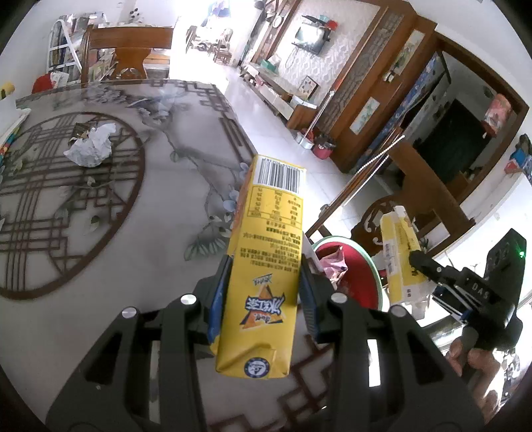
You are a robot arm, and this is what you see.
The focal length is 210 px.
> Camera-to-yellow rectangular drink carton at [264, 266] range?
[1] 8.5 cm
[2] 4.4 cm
1
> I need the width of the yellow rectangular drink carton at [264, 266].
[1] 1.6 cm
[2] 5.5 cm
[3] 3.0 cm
3
